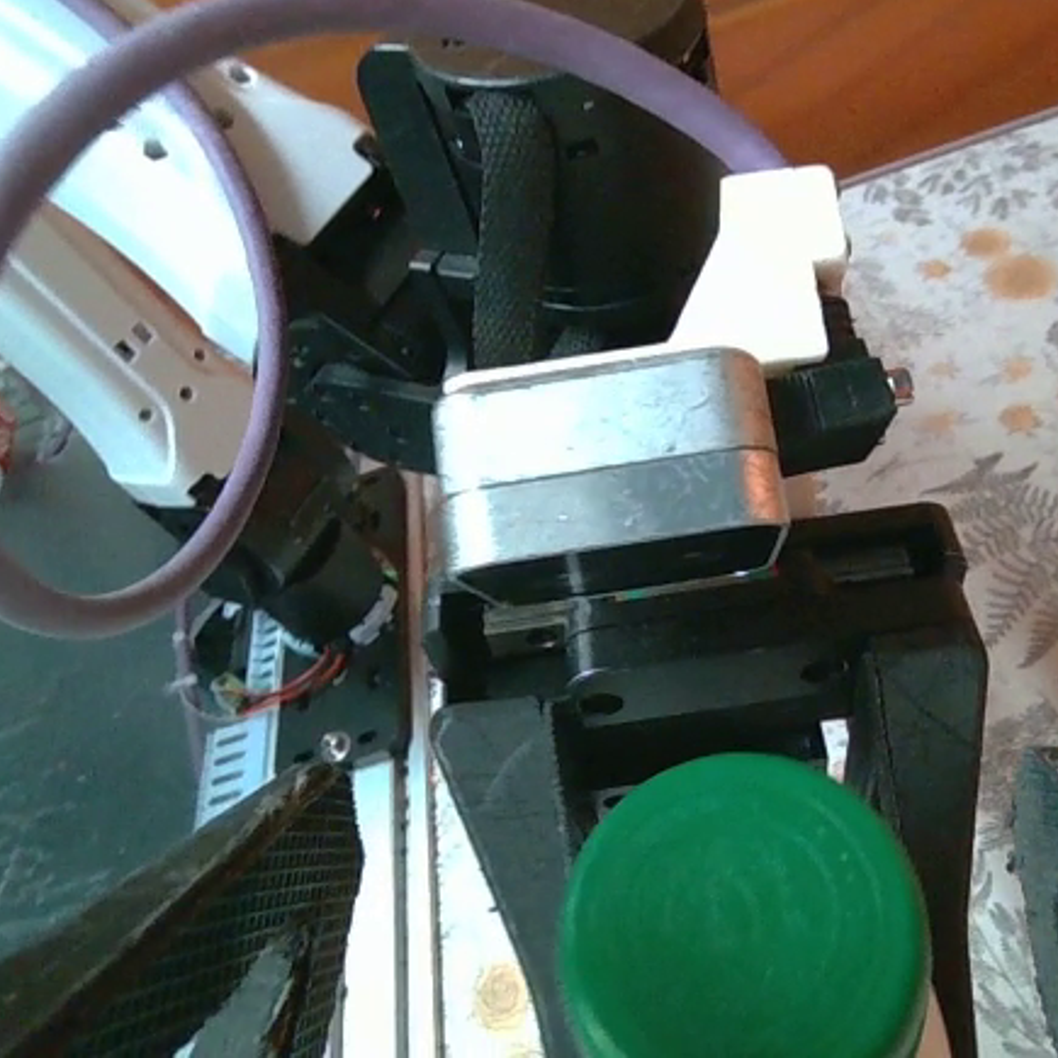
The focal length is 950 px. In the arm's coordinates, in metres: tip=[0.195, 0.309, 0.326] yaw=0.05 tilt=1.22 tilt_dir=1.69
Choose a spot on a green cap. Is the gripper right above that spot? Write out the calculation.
Green cap: at (743, 913)
Where the gripper would land: (700, 830)
Error right in the image ≈ 0.004 m
Error up in the image ≈ -0.008 m
Image right, in the arm's axes = (cos(yaw), sin(yaw)) = (cos(0.05), sin(0.05)) = (0.999, 0.050)
Image up, in the arm's axes = (-sin(yaw), cos(yaw)) = (-0.050, 0.999)
Move = error right × image right + error up × image up = 0.004 × (0.999, 0.050) + (-0.008) × (-0.050, 0.999) = (0.004, -0.008) m
Target = tip + move = (0.195, 0.309) + (0.004, -0.008) = (0.199, 0.301) m
Length of the move = √(0.004² + (-0.008)²) = 0.009 m
Lined up (within 0.02 m)? 0.009 < 0.02, so yes
